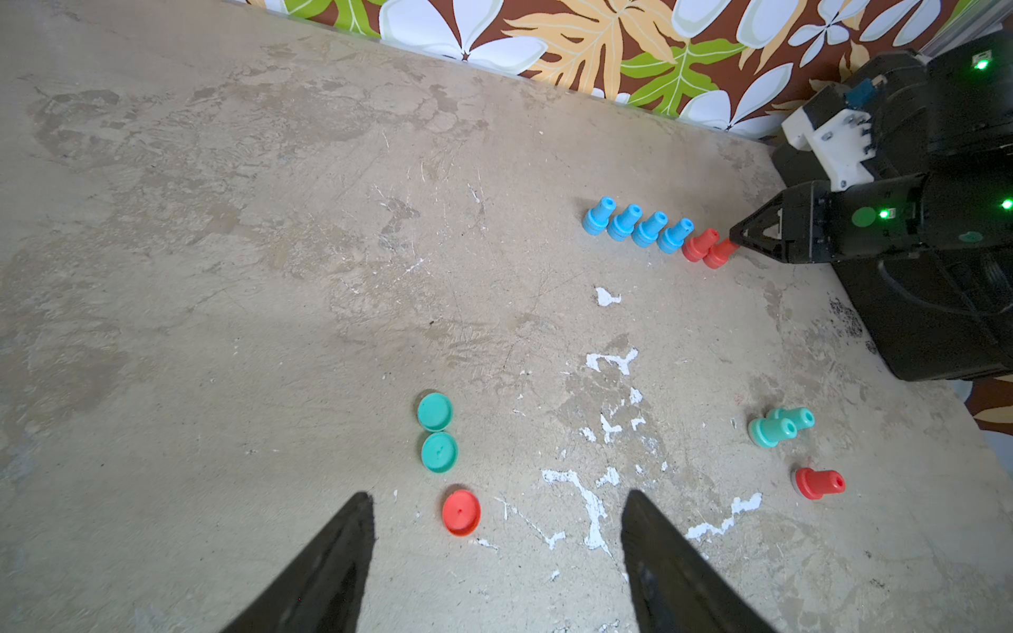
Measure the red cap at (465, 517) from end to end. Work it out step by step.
True size ≈ 2.8 cm
Opposite edges: (446, 498), (476, 528)
Size in pixels = √((476 - 446)² + (528 - 498)²) = 42 px
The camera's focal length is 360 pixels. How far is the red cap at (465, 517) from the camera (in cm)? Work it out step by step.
Depth = focal length × true size / size in pixels = 360 × 2.8 / 42 = 24.0 cm
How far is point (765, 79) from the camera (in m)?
0.59
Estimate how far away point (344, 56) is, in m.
0.41
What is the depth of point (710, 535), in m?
0.29
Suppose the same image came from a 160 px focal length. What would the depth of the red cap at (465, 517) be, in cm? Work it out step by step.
Depth = focal length × true size / size in pixels = 160 × 2.8 / 42 = 10.7 cm
